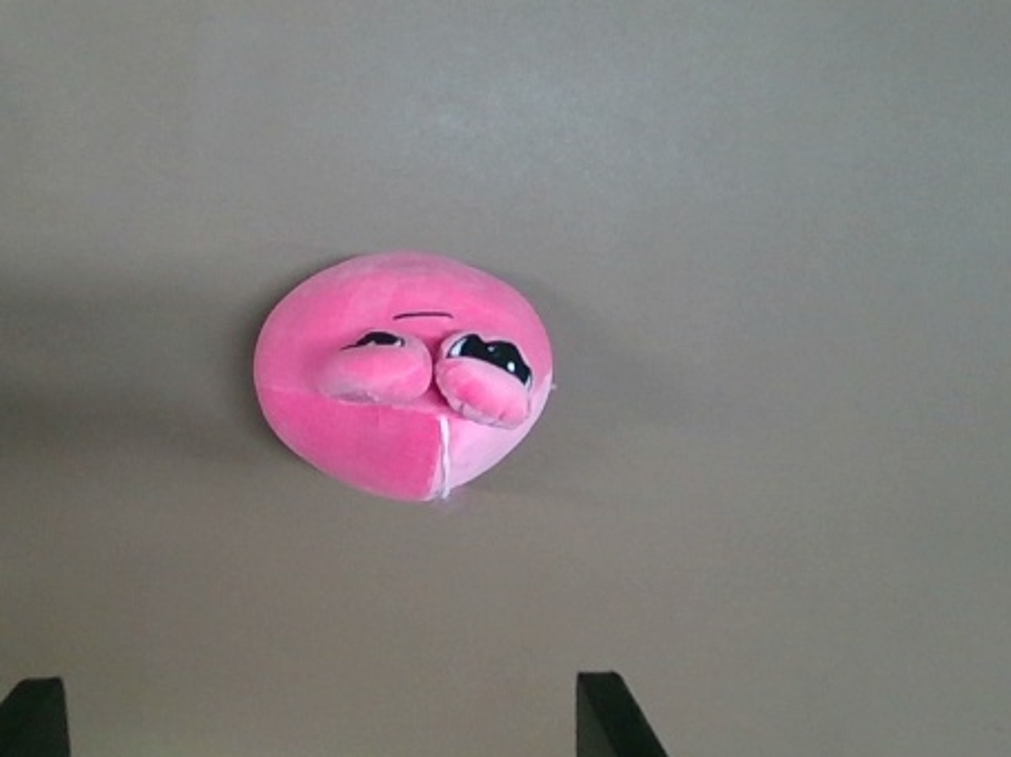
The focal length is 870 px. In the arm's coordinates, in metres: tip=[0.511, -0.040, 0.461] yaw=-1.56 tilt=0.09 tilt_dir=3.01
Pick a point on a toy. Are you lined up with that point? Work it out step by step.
Toy: pixel (406, 404)
Where the gripper would land: (359, 387)
Gap right in the image ≈ 0.025 m
Gap up in the image ≈ -0.017 m
Image right, in the arm's axes = (cos(yaw), sin(yaw)) = (cos(-1.56), sin(-1.56)) = (0.011, -1.000)
Image up, in the arm's axes = (-sin(yaw), cos(yaw)) = (1.000, 0.011)
Move = gap right × image right + gap up × image up = 0.025 × (0.011, -1.000) + (-0.017) × (1.000, 0.011) = (-0.017, -0.025) m
Goal = tip + move = (0.511, -0.040) + (-0.017, -0.025) = (0.494, -0.065) m
Distance to move = √((-0.017)² + (-0.025)²) = 0.030 m
Lined up (within 0.02 m)? 0.030 ≥ 0.02, so no
